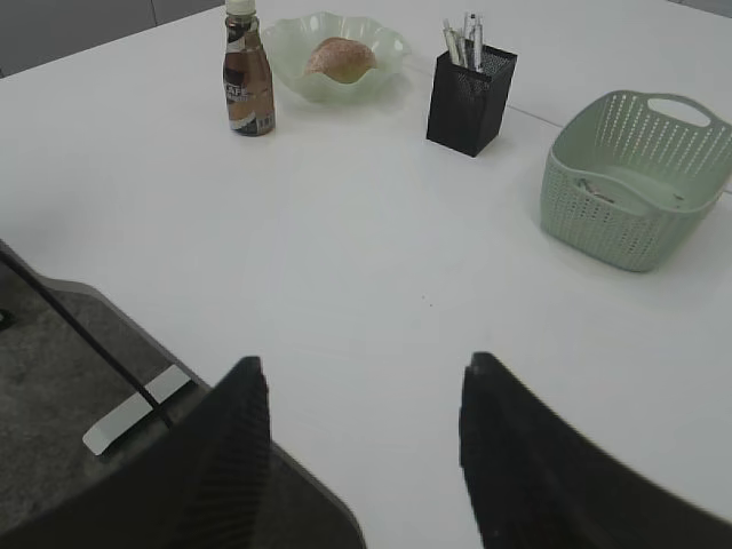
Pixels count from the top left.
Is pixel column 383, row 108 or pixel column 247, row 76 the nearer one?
Pixel column 247, row 76.
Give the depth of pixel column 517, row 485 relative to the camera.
0.08 meters.
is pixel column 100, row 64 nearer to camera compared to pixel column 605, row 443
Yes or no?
No.
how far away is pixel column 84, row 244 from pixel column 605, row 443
0.51 meters.
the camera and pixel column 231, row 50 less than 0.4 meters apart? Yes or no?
No.
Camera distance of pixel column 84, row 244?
0.57 meters.
